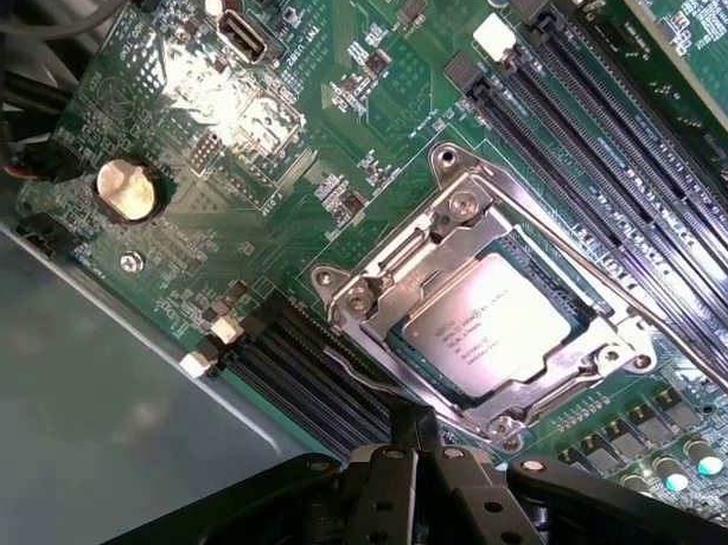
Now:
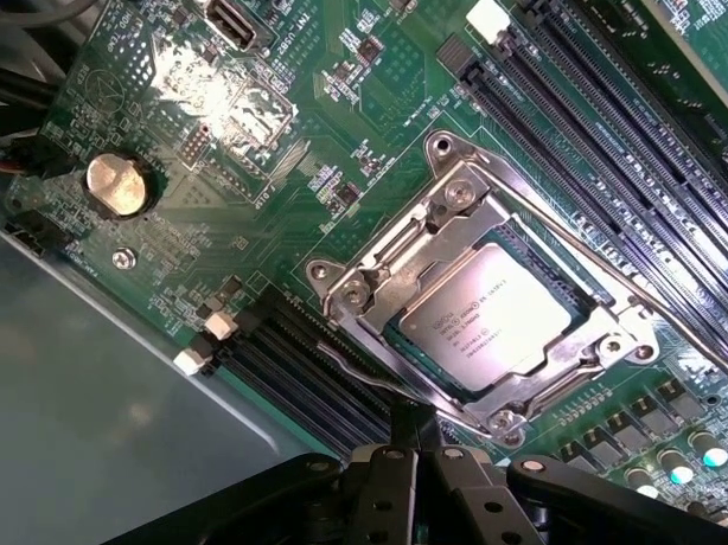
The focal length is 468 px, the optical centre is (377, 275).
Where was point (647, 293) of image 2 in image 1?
[644, 305]
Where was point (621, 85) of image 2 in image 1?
[624, 102]
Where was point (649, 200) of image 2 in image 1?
[648, 214]
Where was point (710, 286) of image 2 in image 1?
[708, 298]
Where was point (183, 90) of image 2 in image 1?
[193, 99]
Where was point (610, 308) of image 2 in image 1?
[609, 318]
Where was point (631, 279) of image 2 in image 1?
[629, 291]
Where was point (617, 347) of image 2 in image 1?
[615, 357]
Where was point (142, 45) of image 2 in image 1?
[154, 54]
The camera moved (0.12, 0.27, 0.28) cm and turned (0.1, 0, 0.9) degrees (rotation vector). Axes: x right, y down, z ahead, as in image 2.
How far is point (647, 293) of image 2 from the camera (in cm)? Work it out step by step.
In image 1: (644, 305)
Lens distortion: small
With the camera's turn undone = (644, 305) rotated by (-0.1, 0, -0.9) degrees = (644, 302)
Parallax in y = 302 - 293 = 9 px, too small to triangulate
Estimated depth ~ 14.3 cm
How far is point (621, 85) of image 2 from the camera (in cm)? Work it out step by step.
In image 1: (624, 102)
Lens distortion: small
With the camera's turn undone = (624, 102) rotated by (-0.1, 0, -0.9) degrees = (621, 99)
Parallax in y = 99 - 85 = 14 px
Pixels from centre = 99 - 275 = -176 px
Depth = (focal length * move down - pixels from centre * move ahead) / parallax = (468 * 0.27 - (-176) * 0.28) / 14 = (126.36 - (-49.28)) / 14 = 175.64 / 14 = 12.5 cm
